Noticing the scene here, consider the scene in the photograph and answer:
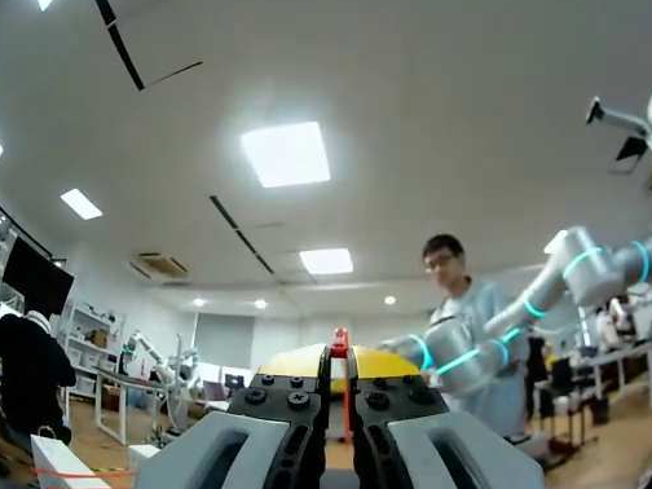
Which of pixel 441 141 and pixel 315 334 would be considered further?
pixel 315 334

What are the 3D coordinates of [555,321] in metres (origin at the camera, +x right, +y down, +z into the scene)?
(4.508, 1.631, 3.874)

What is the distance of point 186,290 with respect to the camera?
459.2 cm

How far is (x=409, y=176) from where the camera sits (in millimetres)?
2195

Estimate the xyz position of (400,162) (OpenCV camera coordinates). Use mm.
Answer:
(588, -652, 2057)

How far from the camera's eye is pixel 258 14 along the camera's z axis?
1072 mm

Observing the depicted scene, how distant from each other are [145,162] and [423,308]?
17.082 ft

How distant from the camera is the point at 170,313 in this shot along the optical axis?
5.381 m

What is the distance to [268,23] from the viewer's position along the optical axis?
112.9cm

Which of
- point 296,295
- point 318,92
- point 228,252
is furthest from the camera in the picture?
point 296,295

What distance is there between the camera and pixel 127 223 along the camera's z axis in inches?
113.49

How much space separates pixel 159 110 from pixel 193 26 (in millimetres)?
737

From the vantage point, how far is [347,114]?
1.690 m

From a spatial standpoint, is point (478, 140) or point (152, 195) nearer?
point (478, 140)

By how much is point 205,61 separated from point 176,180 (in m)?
1.269

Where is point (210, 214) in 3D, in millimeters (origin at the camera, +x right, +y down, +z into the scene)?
(-1233, -309, 2721)

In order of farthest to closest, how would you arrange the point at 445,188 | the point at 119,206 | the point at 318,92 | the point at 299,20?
the point at 119,206, the point at 445,188, the point at 318,92, the point at 299,20

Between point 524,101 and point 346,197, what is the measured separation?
5.710ft

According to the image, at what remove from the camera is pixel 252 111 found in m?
1.679

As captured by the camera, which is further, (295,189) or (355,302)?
(355,302)

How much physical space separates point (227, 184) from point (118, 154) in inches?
46.10

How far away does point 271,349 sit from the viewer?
18.126ft

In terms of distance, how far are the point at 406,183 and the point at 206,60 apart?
1848mm
